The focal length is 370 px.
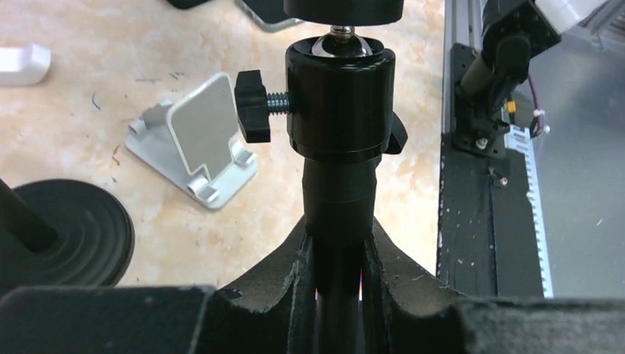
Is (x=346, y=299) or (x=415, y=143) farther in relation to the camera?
(x=415, y=143)

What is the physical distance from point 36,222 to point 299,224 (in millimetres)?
221

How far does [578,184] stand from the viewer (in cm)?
44.9

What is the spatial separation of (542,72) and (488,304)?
0.649 meters

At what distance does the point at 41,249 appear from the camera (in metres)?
0.279

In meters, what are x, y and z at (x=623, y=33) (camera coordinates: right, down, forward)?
(0.611, -0.282, 0.681)

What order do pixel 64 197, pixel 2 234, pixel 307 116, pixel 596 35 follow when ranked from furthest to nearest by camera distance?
pixel 596 35 → pixel 64 197 → pixel 2 234 → pixel 307 116

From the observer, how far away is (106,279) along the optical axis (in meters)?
0.285

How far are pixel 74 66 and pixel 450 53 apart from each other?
0.467 m

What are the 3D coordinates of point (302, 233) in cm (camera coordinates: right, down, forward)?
(-0.3, 1.8, 12.0)

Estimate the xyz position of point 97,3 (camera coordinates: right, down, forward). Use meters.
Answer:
(-0.243, -0.196, 0.437)

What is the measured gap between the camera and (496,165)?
1.413 ft

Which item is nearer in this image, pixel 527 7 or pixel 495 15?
pixel 527 7

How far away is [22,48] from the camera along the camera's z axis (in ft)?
1.179

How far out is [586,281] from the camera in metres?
0.377

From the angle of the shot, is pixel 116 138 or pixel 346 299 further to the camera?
pixel 116 138

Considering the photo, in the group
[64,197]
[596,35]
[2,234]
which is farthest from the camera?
[596,35]

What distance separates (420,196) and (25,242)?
338mm

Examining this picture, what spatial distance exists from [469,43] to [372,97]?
545mm

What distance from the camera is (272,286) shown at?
0.080 m

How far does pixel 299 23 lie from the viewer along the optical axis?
1.621ft

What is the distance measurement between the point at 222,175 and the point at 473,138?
29.7cm

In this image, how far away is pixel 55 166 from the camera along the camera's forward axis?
333 mm
